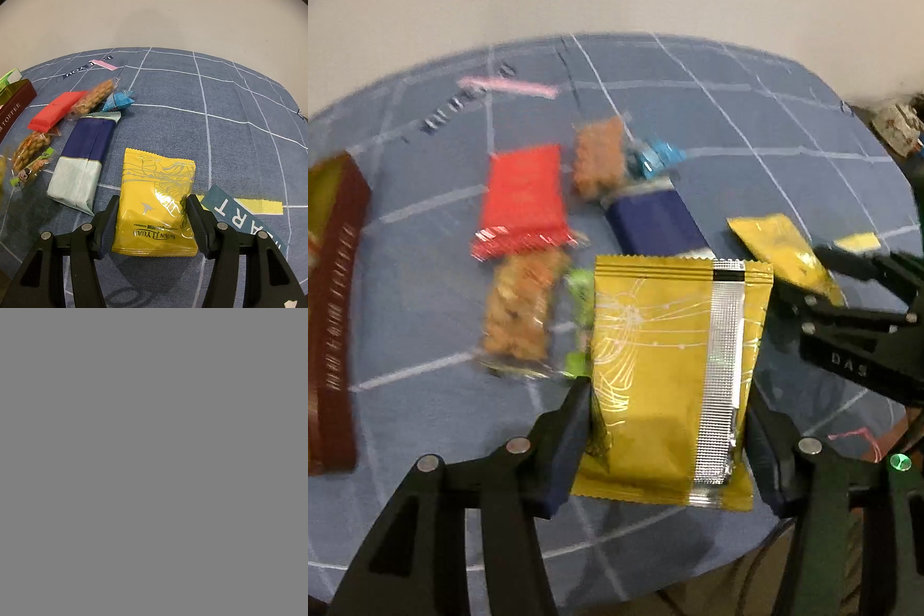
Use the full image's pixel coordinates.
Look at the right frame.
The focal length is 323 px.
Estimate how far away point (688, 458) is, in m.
0.097
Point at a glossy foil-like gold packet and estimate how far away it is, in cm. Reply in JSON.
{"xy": [669, 381], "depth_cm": 10.1}
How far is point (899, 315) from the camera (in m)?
0.142
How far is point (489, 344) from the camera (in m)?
0.158
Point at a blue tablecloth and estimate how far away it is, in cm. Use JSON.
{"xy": [423, 260], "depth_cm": 17.8}
